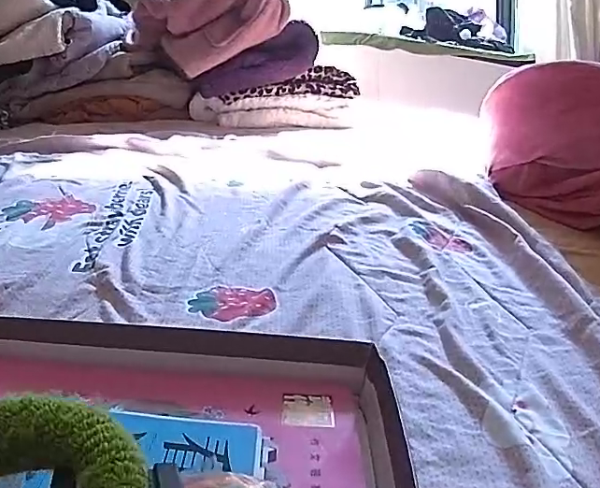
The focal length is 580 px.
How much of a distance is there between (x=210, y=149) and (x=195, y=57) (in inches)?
15.43

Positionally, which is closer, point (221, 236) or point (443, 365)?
point (443, 365)

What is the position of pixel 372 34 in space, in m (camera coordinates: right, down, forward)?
(0.434, -1.090, 2.880)

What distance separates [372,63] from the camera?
110.66 inches

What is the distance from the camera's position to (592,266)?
64.3 cm

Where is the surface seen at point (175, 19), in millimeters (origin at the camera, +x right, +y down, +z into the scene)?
(-248, -512, 1210)

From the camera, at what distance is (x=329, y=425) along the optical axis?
0.329 m

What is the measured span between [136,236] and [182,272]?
92 mm

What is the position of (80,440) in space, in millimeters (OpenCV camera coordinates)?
(-42, 39, 102)

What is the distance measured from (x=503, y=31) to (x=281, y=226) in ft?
10.138

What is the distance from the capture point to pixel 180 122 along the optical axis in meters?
1.262

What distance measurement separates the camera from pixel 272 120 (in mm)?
1244

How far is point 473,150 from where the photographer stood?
1.100 meters

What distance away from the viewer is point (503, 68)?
110.91 inches

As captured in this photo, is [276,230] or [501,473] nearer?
[501,473]

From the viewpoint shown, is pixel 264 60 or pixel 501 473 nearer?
pixel 501 473

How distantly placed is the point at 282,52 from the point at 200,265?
2.732 feet

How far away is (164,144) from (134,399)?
63.9 cm

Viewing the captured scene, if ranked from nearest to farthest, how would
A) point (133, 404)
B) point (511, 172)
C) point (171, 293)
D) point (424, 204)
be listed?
point (133, 404), point (171, 293), point (424, 204), point (511, 172)

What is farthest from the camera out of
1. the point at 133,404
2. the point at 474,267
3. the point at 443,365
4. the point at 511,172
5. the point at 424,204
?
the point at 511,172

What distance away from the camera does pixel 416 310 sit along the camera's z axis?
19.27 inches

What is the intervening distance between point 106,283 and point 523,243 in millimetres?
440

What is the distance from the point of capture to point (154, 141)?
0.914 m
